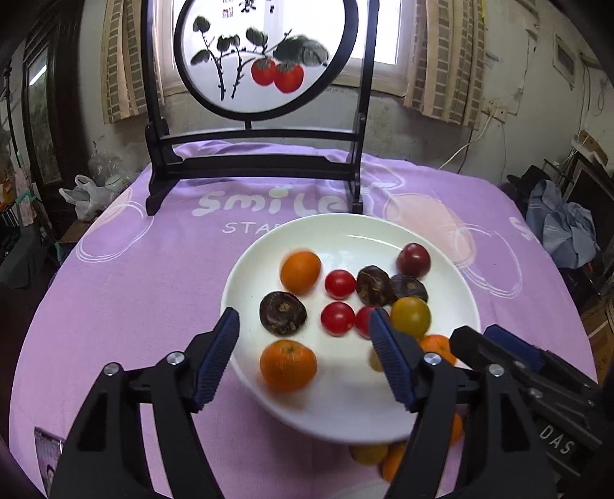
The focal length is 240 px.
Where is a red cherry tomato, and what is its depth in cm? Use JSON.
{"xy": [337, 314], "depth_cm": 19.4}
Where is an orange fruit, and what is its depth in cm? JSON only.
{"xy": [288, 364], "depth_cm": 15.3}
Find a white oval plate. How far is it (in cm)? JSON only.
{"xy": [348, 404], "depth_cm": 16.1}
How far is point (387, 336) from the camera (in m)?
0.094
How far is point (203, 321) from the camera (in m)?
0.213
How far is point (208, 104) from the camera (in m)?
0.305
